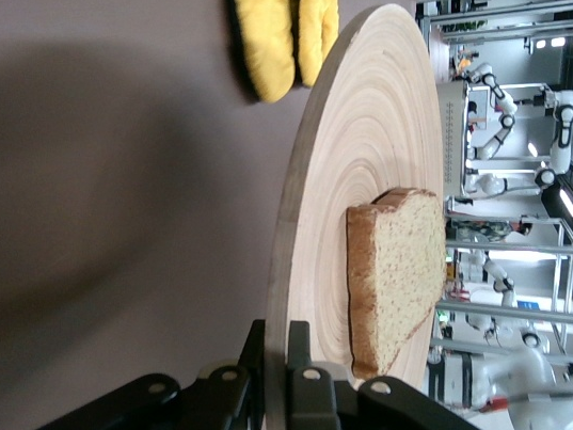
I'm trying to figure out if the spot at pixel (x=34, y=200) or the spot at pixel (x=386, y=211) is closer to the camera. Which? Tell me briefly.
The spot at pixel (x=34, y=200), by the look of it.

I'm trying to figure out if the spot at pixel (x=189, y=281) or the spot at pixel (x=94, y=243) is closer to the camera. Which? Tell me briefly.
The spot at pixel (x=94, y=243), by the look of it.

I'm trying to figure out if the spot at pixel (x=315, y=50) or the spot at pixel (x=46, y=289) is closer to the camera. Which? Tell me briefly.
The spot at pixel (x=46, y=289), by the look of it.

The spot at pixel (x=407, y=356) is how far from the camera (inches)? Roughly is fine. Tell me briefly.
The depth is 12 inches.

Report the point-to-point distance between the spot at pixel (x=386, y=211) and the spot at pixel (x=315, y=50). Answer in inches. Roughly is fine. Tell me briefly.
Close to 9 inches.

